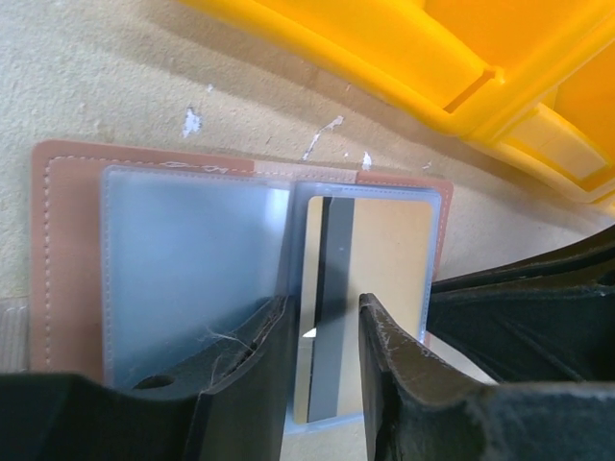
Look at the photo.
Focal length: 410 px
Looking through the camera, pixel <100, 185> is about twelve centimetres away.
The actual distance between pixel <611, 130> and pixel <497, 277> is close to twelve centimetres.
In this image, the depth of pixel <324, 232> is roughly fifteen centimetres.
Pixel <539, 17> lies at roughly twelve centimetres from the camera.
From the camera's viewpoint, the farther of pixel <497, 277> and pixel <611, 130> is pixel <611, 130>.
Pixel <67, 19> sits eleven centimetres from the camera.
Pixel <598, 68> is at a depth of twenty-one centimetres.
